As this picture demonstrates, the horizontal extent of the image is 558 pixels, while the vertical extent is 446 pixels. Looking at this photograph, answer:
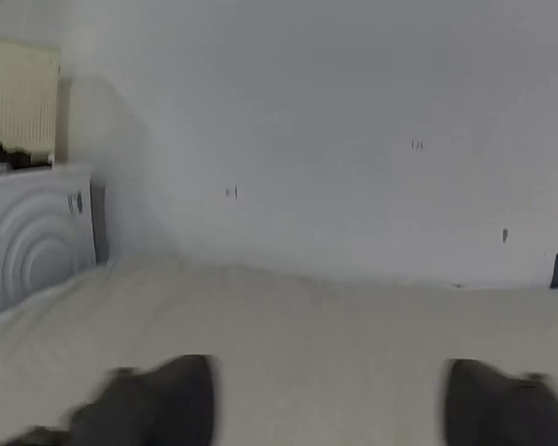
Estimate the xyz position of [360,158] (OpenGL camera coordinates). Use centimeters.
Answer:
(26.9, 21.5, -113.2)

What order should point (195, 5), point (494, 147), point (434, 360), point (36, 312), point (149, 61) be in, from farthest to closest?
1. point (149, 61)
2. point (195, 5)
3. point (494, 147)
4. point (36, 312)
5. point (434, 360)

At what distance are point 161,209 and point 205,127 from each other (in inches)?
14.95

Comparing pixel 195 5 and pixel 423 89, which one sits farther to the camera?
pixel 195 5

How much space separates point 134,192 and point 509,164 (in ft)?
4.731

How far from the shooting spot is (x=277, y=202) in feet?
4.072

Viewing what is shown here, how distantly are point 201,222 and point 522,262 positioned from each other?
47.24 inches

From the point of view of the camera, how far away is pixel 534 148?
953 millimetres

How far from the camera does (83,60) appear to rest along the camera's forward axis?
1385 mm

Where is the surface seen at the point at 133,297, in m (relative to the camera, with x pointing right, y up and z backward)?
(-0.412, -0.209, -0.932)

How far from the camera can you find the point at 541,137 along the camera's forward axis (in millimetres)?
938

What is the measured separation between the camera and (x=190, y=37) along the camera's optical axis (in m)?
1.219

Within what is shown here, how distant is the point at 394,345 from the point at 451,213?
57.3 cm

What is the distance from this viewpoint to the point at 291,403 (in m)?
0.550

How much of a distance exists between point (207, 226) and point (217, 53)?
0.653m

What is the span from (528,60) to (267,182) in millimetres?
1025

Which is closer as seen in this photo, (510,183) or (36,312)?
(36,312)

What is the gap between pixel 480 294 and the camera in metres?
0.972

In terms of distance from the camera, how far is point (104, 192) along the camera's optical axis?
1460 mm

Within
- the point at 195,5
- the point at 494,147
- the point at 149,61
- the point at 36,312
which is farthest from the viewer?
the point at 149,61

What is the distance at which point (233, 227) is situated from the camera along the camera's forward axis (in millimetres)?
1304

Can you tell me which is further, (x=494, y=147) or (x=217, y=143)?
(x=217, y=143)

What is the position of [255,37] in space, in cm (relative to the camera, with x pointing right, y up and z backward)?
(-10.2, 66.2, -115.1)
